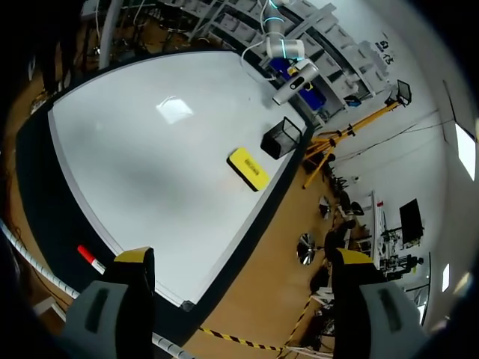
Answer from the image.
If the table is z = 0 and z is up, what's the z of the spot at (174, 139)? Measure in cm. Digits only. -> 0.0
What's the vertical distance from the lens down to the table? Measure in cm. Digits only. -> 29.1
